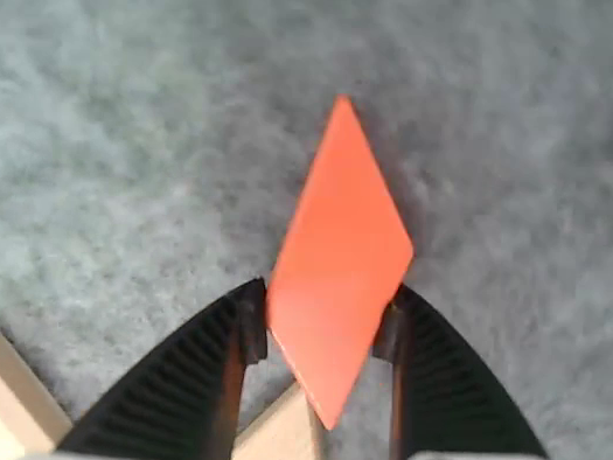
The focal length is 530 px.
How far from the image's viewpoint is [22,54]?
0.10 meters

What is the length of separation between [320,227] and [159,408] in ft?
0.15

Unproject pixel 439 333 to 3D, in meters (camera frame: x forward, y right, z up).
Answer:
(0.107, 0.027, -0.021)

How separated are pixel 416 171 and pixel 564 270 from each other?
0.04 meters

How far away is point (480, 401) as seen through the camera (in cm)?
9.1

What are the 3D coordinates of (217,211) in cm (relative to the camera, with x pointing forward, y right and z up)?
(12.0, -2.0, 0.4)

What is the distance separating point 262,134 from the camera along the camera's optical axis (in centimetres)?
11.0

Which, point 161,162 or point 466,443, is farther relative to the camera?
point 161,162

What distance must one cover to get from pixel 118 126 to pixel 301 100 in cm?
3.9

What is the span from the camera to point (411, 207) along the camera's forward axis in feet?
0.38

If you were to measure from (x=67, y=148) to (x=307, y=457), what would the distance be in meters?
0.10

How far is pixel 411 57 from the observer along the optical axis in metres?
0.10

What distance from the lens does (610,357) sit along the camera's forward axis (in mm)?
133

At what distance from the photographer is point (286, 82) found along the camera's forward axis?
104 mm

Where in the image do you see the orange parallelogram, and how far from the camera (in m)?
(341, 227), 0.111 m

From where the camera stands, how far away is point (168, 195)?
0.389 feet

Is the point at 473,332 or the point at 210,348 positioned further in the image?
the point at 473,332

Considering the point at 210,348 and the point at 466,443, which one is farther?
the point at 210,348
